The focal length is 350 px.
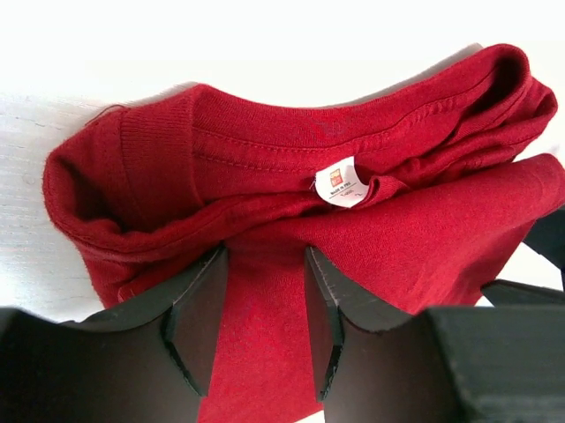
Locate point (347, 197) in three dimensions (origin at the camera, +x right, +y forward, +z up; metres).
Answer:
(0.031, 0.152, 0.007)

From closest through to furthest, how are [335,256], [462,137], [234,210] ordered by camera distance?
[234,210] → [335,256] → [462,137]

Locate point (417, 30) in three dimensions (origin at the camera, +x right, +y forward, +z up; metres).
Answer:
(0.056, 0.135, 0.073)

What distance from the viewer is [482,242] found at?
206mm

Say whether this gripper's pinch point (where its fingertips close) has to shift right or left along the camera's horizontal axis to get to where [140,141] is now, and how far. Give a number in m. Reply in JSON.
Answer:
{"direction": "left", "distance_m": 0.034}

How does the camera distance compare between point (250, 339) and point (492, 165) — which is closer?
point (250, 339)

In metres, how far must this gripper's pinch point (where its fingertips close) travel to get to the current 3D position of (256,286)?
0.015

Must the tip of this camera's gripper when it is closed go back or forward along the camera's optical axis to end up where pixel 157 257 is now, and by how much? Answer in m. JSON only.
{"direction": "back", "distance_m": 0.033}

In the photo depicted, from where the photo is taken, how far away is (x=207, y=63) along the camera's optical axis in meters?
0.104

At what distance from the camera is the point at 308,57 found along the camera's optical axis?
12.0cm

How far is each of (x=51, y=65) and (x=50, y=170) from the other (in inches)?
1.05

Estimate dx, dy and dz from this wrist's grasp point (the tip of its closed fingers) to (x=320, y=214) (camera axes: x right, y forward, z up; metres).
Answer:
(0.025, 0.004, 0.017)

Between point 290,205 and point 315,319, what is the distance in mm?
52

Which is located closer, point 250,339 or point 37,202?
point 37,202

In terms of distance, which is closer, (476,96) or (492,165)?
(476,96)

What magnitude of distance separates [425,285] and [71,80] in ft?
0.651

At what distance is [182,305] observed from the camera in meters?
0.085

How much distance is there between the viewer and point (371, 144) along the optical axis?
148 millimetres

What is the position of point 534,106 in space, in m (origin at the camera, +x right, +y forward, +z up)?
(0.143, 0.189, 0.060)

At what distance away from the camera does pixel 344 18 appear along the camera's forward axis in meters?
0.118

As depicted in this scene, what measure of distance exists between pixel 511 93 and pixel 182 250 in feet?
0.564

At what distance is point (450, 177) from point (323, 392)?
14.1 centimetres

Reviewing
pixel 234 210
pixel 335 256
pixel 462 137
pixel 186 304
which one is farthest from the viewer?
pixel 462 137

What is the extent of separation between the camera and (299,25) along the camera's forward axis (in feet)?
0.366

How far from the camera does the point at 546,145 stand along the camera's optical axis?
0.252 m

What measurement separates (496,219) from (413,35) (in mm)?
105

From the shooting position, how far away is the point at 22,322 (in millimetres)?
37
